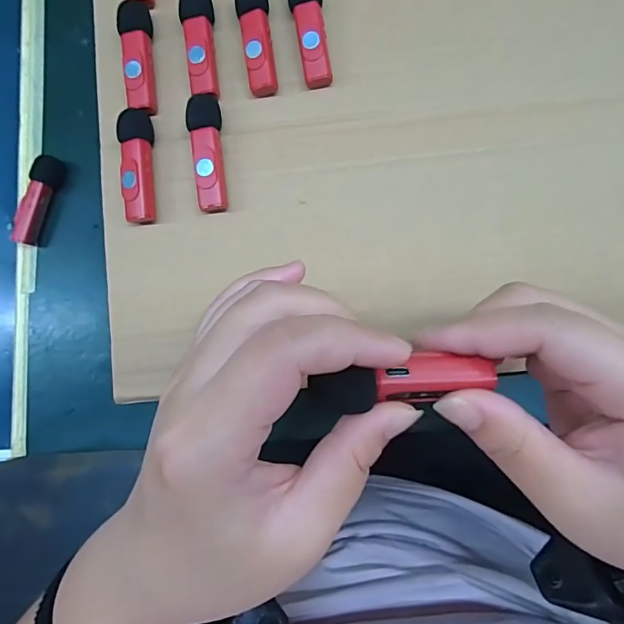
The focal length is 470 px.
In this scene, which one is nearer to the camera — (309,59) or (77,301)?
(309,59)

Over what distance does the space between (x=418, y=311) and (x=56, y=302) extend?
0.253 metres

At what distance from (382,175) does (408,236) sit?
3.8cm

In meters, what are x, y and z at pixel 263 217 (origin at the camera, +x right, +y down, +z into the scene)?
(-0.028, -0.054, 0.266)

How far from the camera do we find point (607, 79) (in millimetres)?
267

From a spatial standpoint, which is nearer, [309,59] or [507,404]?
[507,404]

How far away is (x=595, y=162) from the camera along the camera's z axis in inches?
10.48

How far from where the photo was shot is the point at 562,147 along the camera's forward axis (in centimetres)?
26.6

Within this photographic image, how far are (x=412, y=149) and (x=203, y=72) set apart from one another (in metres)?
0.127

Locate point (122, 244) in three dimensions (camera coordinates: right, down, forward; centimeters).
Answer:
(-11.0, -4.0, 26.8)

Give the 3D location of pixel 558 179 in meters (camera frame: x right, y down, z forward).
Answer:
(0.140, -0.076, 0.267)

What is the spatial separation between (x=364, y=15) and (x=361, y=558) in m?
0.342

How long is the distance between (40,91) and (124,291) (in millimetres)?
197

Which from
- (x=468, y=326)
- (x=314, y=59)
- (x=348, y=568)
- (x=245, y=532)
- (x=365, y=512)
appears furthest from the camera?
(x=365, y=512)

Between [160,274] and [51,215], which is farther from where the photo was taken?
[51,215]

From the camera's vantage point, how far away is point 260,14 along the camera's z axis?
25.5 centimetres

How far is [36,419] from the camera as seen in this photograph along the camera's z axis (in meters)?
0.332

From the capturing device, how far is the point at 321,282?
264 mm

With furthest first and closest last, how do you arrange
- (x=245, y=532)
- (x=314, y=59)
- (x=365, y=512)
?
(x=365, y=512)
(x=314, y=59)
(x=245, y=532)

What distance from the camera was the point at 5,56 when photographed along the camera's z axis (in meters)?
0.337

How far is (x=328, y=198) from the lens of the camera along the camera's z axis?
26.7cm

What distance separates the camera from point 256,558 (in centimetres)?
14.8

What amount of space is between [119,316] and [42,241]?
120 mm
